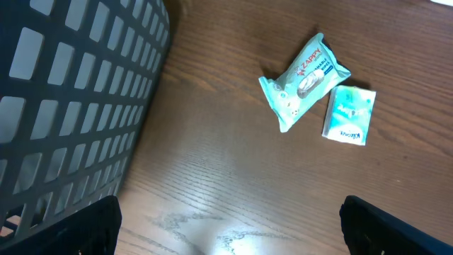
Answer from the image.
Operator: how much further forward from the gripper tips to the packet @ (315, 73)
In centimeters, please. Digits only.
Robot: 22.8
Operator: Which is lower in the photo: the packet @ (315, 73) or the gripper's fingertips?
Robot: the gripper's fingertips
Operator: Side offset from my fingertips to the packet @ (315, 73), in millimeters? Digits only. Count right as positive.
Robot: 112
